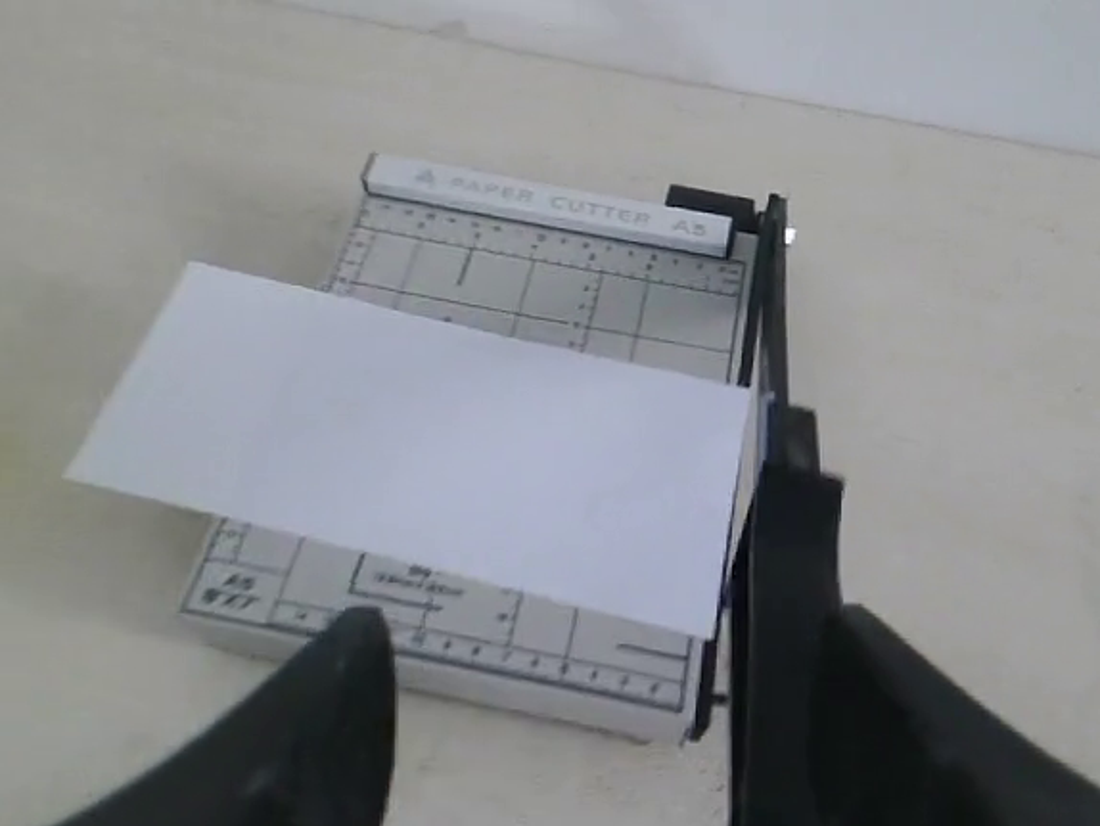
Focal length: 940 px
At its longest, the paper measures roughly 9.6 inches.
